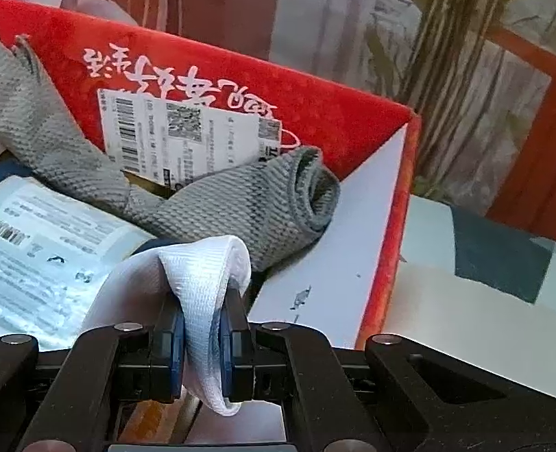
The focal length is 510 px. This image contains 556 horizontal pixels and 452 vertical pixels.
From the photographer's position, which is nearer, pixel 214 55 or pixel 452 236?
pixel 214 55

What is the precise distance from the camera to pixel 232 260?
0.129 metres

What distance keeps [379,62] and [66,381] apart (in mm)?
505

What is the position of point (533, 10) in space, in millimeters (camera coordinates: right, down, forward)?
(255, -199, 423)

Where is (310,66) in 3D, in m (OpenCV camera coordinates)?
(0.038, -0.174, 0.547)

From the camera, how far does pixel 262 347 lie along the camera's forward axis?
99 mm

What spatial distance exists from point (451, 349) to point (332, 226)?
13.9 cm

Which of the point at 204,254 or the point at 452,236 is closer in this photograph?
the point at 204,254

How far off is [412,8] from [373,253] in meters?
0.346

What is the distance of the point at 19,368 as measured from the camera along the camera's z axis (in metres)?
0.075

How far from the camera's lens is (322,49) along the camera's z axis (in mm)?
528

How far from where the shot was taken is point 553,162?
511 mm

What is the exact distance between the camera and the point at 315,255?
282 mm

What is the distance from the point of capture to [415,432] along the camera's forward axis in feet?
0.228

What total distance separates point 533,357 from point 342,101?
0.794ft

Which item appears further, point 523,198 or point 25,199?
point 523,198

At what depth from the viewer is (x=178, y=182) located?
0.373 metres
